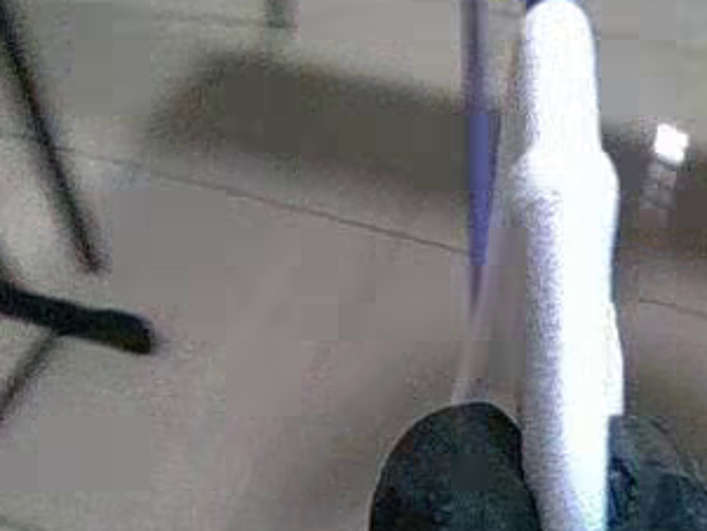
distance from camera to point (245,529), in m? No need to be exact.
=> 1.00 metres.
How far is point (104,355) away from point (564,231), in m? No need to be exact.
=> 1.13 metres.
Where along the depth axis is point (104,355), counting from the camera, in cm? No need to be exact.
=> 116 centimetres.
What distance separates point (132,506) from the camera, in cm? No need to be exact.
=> 102 centimetres.
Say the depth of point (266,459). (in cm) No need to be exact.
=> 106 centimetres.
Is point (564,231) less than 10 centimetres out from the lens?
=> Yes.
